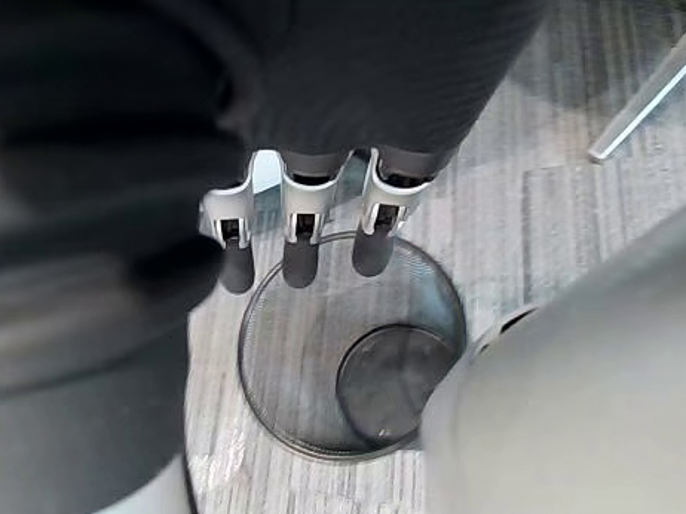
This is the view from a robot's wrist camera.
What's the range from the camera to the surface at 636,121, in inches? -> about 24.4 inches
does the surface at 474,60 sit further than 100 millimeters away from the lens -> nope
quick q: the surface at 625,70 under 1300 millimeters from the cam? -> yep
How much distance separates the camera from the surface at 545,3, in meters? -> about 0.072 meters
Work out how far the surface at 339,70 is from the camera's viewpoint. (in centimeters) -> about 7.1 centimeters
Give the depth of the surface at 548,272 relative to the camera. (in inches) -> about 23.4 inches
